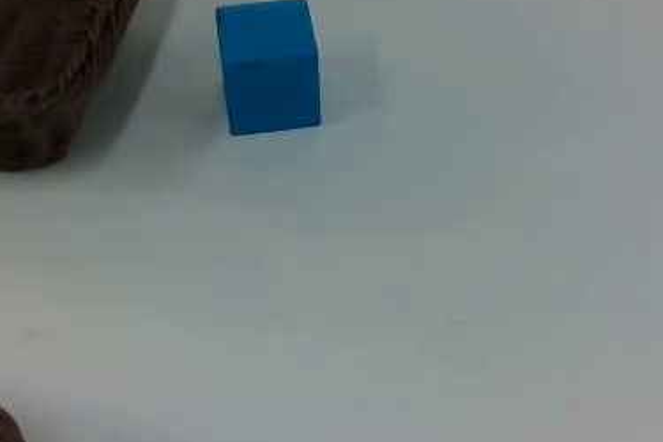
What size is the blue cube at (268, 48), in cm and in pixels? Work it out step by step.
True span ≈ 6.8 cm
Edges: (263, 2), (278, 130)
Span in pixels = √((278 - 263)² + (130 - 2)²) = 129 px
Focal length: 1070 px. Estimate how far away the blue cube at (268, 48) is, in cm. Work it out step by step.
Depth = focal length · true span / span in pixels = 1070 · 6.8 / 129 = 56.4 cm
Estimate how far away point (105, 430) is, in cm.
46.2
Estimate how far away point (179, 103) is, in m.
0.60
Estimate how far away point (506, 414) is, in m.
0.46
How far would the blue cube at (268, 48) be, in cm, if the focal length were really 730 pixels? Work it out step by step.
Depth = focal length · true span / span in pixels = 730 · 6.8 / 129 = 38.5 cm
